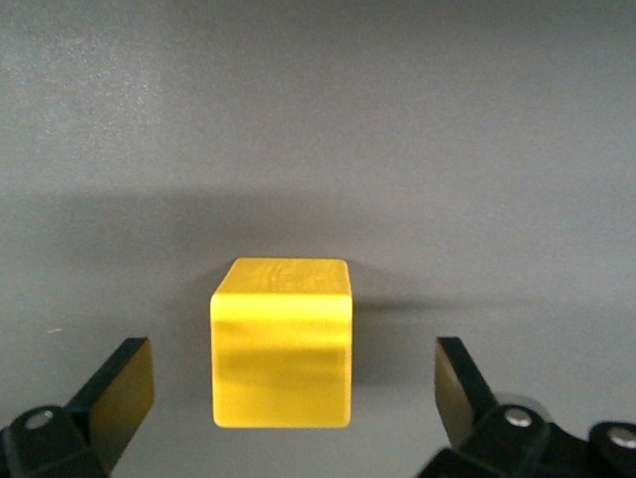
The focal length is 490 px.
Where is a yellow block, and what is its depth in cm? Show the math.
Position in the image: (280, 312)
Endpoints: (211, 342), (351, 342)
Size in pixels = 351 - 211 = 140 px
Real size ≈ 4.7 cm
Depth = focal length × real size / size in pixels = 490 × 4.7 / 140 = 16.4 cm
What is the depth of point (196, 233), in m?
0.213
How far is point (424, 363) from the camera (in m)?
0.219
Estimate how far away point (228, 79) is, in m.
0.206
